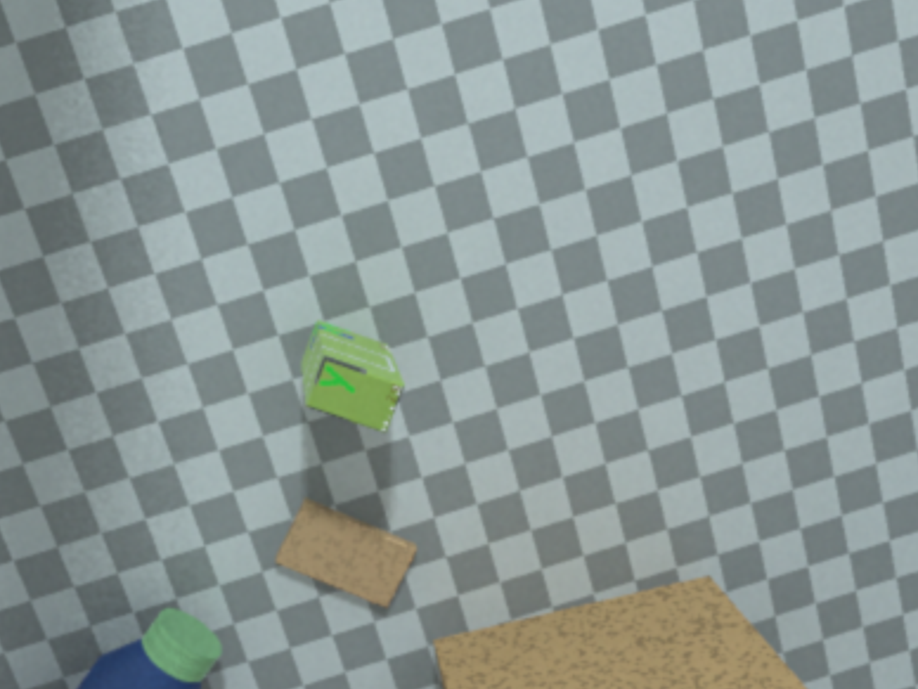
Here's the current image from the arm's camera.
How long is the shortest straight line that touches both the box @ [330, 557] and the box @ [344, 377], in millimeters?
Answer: 54
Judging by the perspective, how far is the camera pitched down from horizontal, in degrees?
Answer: 74
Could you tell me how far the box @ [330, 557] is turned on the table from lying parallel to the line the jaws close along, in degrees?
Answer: 27
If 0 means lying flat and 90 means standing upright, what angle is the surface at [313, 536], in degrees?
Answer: 0
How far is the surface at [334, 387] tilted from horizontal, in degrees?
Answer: 0
